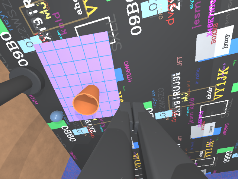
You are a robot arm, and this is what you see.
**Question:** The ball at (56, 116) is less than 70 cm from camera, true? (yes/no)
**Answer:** yes

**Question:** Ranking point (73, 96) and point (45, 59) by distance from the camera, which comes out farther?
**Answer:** point (73, 96)

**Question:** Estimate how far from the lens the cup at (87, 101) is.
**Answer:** approximately 34.0 cm

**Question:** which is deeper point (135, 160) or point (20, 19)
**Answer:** point (135, 160)

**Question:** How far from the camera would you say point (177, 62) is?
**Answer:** approximately 31.8 cm

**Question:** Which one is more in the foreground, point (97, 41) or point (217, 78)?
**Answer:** point (97, 41)

